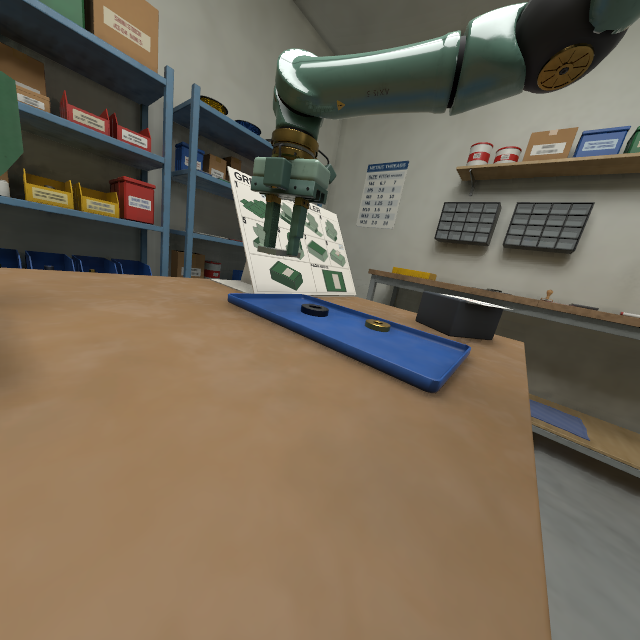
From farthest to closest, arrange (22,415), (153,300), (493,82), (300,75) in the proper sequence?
(153,300)
(300,75)
(493,82)
(22,415)

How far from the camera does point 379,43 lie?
7.399 ft

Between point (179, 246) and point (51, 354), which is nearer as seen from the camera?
point (51, 354)

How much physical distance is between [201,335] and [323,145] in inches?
122.61

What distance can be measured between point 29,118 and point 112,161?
1.601ft

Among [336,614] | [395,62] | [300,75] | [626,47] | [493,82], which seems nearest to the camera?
[336,614]

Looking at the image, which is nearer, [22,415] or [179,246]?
[22,415]

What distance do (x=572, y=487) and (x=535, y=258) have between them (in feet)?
4.89

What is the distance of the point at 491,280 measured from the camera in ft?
6.67

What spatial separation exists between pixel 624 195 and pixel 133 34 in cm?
288.8

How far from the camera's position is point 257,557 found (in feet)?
0.28

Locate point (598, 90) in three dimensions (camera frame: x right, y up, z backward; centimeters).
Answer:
(181.9, 149.9, -159.7)

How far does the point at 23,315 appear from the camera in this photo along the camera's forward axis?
0.773 feet

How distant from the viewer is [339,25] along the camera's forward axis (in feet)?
7.07

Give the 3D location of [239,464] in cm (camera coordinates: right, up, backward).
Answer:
(-3.9, -7.0, -11.9)

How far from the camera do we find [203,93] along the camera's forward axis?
5.701ft

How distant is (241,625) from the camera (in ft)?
0.23

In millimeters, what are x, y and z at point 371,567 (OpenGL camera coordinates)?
(18, -89, -87)

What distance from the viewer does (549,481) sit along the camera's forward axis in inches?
50.51

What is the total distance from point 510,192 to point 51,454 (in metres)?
2.64

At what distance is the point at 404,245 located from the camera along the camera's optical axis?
96.89 inches

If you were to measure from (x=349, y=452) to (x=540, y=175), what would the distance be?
99.40 inches

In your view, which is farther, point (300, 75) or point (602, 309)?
point (602, 309)
